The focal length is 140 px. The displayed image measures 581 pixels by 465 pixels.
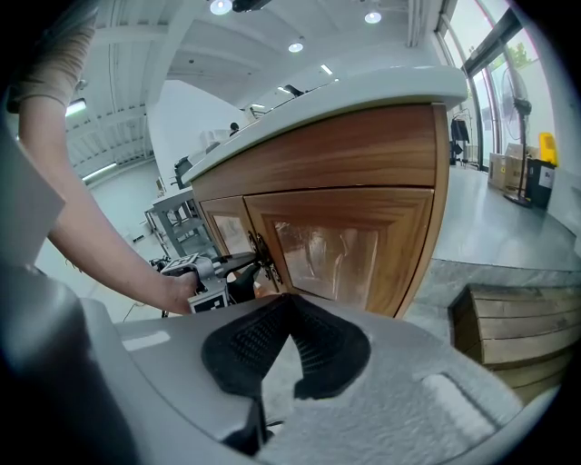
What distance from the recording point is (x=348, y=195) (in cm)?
14.8

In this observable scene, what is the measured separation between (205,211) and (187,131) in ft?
11.668

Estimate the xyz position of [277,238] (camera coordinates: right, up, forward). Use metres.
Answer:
(-0.024, -0.017, 0.257)

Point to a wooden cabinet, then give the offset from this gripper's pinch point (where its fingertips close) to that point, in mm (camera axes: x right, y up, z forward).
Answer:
(344, 182), offset (67, 105, 35)

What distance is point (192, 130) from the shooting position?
239.1cm

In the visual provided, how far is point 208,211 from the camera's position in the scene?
15.38 inches

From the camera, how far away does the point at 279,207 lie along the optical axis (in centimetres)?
21.5

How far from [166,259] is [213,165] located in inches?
76.34

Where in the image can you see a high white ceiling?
(182,54)

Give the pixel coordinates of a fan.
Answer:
(519, 81)

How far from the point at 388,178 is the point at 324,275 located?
7.35 inches

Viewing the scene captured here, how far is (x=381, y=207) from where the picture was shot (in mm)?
132

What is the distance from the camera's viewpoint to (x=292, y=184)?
0.591 ft

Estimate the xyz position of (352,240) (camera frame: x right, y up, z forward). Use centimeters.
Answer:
(8.3, -1.5, 17.3)

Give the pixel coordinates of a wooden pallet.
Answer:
[517,319]

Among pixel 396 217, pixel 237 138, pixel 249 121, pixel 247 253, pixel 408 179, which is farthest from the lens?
pixel 249 121

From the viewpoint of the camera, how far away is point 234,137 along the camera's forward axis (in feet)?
0.559

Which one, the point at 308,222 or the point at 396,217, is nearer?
the point at 396,217

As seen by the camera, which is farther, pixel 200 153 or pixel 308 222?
pixel 200 153

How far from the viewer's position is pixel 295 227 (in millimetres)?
220

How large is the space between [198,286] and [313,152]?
0.249 m
